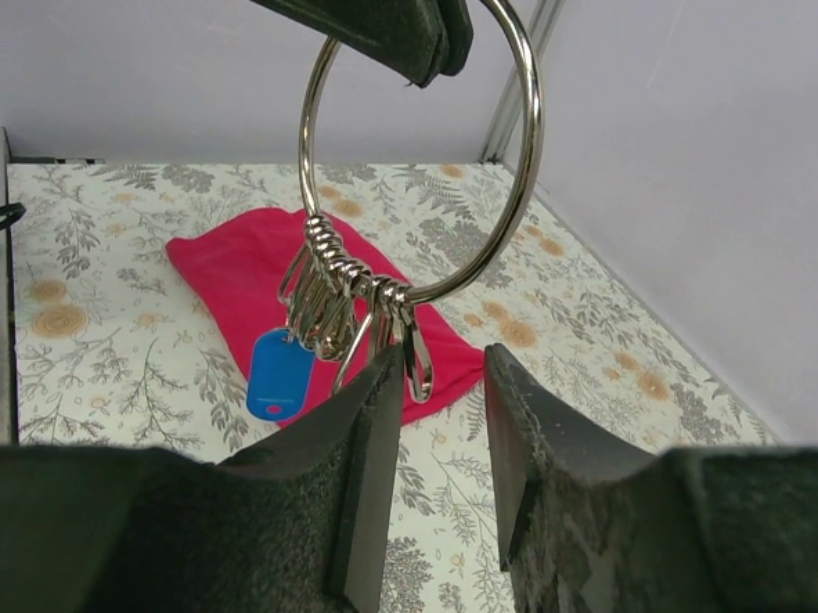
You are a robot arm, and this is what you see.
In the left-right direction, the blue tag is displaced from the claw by 6.0 cm left.
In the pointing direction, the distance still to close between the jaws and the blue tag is 2.4 cm.
